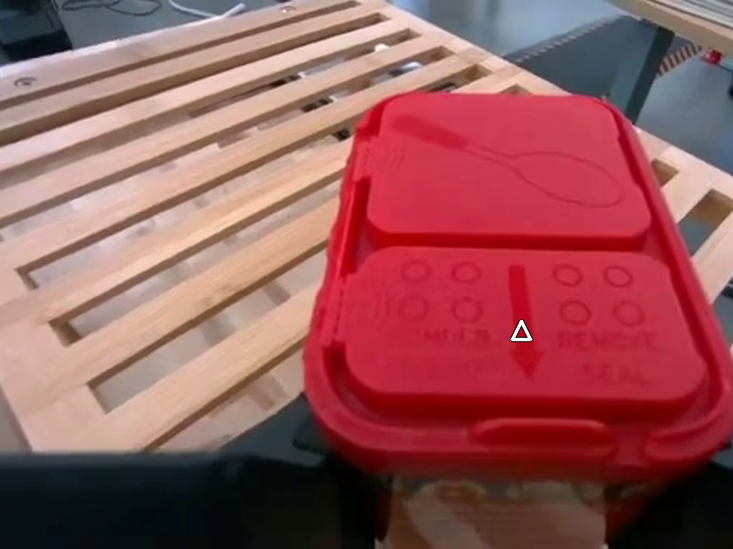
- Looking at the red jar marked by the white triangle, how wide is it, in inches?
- 1.9 in
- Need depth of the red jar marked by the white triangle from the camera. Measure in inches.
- 2.2 in
